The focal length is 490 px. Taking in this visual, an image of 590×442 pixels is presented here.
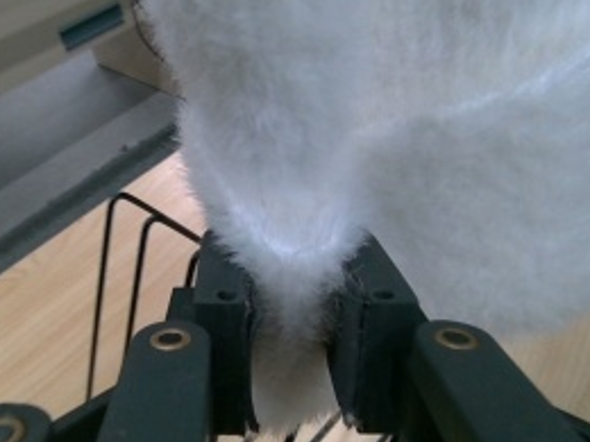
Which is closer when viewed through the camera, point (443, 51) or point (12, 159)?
point (443, 51)

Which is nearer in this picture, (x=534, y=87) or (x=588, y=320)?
(x=534, y=87)

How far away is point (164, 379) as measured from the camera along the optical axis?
0.059m

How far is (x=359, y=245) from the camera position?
97mm

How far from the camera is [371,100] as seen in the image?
0.102 meters

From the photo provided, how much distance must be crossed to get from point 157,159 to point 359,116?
1477mm

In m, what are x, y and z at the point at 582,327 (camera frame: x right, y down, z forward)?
(0.196, 0.074, 0.362)

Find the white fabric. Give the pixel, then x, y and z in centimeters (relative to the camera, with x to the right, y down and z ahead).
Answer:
[436,132], at (2.9, -1.8, 10.8)

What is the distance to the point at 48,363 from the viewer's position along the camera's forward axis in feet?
1.163

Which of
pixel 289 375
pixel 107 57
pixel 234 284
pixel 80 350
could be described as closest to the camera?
pixel 234 284

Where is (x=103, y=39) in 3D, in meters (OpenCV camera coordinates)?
(-0.571, -0.541, 1.417)

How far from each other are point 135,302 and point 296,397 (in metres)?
0.309

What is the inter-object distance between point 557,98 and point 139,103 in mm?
1783

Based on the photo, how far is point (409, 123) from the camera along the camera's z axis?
4.20 inches

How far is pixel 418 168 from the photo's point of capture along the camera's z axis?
111mm

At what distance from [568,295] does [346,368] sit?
10.1cm

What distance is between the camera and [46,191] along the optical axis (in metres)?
1.413

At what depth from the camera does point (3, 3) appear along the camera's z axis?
1.152m
